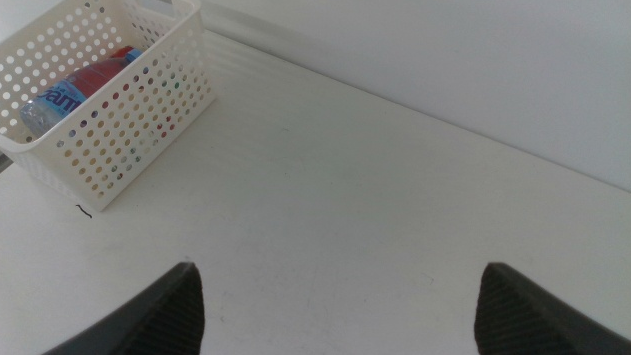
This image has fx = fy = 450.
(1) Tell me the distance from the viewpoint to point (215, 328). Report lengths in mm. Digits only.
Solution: 465
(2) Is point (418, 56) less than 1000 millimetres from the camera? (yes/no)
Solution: Yes.
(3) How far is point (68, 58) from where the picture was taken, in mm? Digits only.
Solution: 604
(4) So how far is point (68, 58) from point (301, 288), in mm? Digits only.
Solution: 435
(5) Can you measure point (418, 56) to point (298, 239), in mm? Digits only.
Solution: 267
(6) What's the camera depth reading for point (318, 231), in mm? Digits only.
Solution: 522
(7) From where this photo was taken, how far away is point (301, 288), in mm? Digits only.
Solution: 482
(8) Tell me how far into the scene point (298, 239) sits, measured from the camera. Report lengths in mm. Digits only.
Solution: 517
